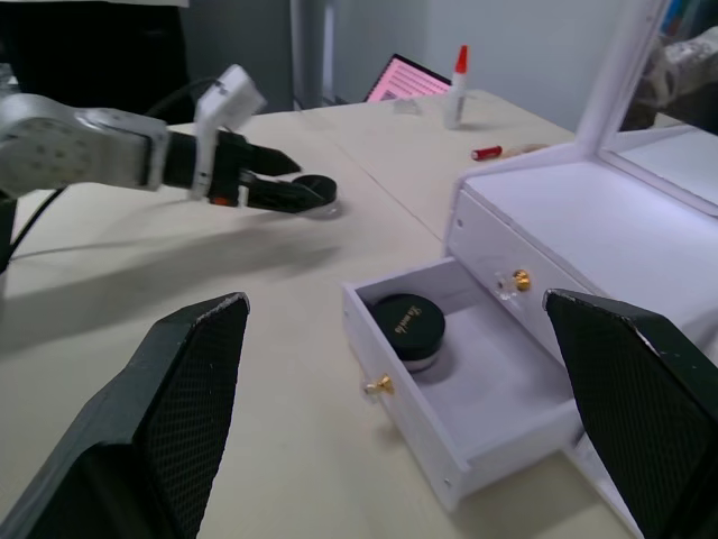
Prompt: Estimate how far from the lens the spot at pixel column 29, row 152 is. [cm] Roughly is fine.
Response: Estimated at 31 cm.

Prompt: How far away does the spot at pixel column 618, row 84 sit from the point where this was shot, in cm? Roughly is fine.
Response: That's 32 cm.

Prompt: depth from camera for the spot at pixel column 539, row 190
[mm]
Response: Approximately 300 mm.

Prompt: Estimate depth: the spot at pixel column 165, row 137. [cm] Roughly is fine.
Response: 36 cm, roughly.

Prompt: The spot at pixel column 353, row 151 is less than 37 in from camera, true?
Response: Yes.

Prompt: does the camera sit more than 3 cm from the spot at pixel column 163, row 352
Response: Yes.

